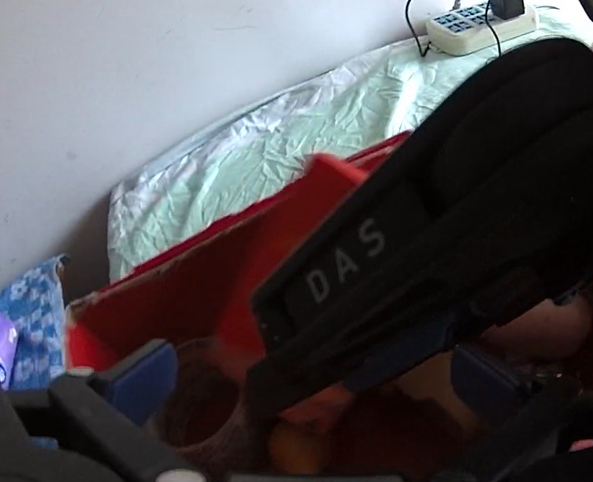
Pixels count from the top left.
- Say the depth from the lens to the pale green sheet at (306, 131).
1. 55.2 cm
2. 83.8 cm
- 1. 55.2 cm
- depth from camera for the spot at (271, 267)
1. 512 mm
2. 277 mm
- 2. 277 mm
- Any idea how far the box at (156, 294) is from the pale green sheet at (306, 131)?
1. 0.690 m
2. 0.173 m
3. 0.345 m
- 3. 0.345 m
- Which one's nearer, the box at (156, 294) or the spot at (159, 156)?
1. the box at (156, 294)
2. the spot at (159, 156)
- 1. the box at (156, 294)
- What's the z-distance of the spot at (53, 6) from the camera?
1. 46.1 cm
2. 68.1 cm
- 1. 46.1 cm
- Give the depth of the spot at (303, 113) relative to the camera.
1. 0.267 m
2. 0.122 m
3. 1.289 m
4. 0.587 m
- 4. 0.587 m
